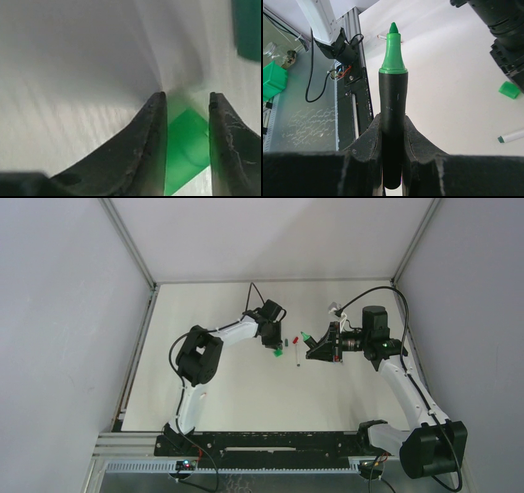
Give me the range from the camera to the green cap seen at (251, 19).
5.2 inches

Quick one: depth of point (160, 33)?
5.4 inches

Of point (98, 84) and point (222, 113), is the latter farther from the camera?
no

